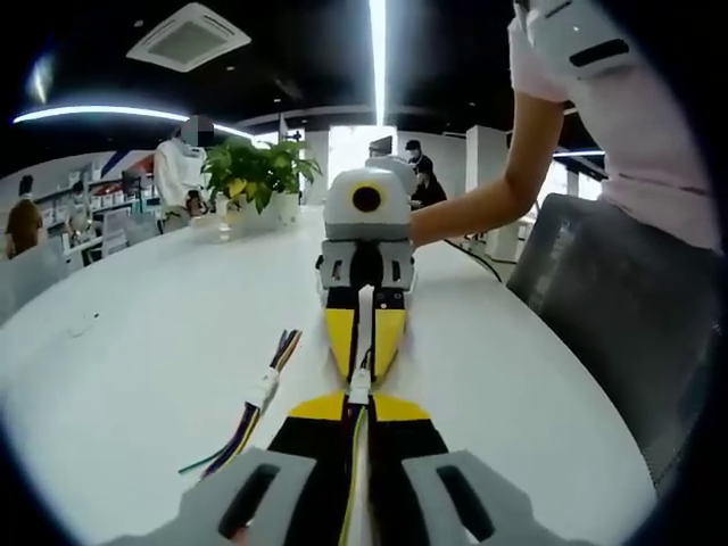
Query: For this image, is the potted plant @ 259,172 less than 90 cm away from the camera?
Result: yes
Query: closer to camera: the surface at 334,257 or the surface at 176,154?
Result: the surface at 334,257
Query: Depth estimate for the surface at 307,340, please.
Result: 19.7 cm
